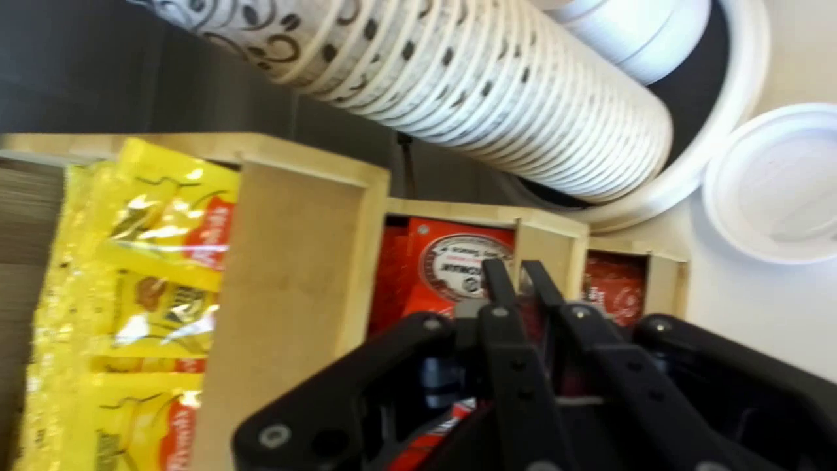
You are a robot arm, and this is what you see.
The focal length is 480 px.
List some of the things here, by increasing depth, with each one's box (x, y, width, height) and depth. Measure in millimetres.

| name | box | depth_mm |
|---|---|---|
| yellow snack packet | [97, 139, 143, 153] | 152 |
| wooden box | [0, 133, 589, 338] | 154 |
| yellow snack packet | [64, 374, 138, 97] | 155 |
| yellow snack packet | [91, 357, 115, 17] | 157 |
| yellow snack packet | [93, 269, 125, 89] | 159 |
| yellow snack packet | [20, 344, 55, 127] | 178 |
| yellow snack packet | [44, 162, 70, 182] | 179 |
| yellow snack packet | [33, 166, 62, 183] | 205 |
| stacked paper cups | [143, 0, 529, 203] | 234 |
| red sauce packet | [404, 218, 111, 98] | 246 |
| red sauce packet | [368, 226, 41, 109] | 248 |
| white plastic lid | [703, 103, 134, 161] | 299 |
| white round tray | [496, 0, 275, 233] | 304 |
| red sauce packet | [582, 253, 64, 73] | 309 |

